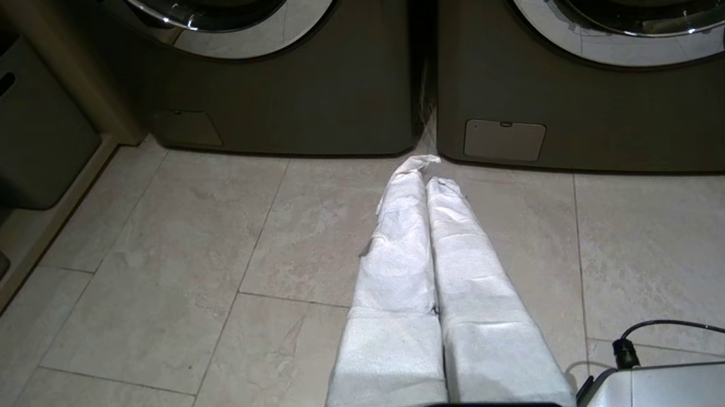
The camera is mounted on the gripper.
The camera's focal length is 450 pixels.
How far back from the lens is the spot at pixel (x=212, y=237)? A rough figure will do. 102 cm
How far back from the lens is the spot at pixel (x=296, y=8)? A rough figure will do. 79 cm
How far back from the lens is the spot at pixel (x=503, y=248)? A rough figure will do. 91 cm
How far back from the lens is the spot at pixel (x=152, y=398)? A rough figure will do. 83 cm
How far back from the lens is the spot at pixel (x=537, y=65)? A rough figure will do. 79 cm
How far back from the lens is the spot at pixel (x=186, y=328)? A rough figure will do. 90 cm
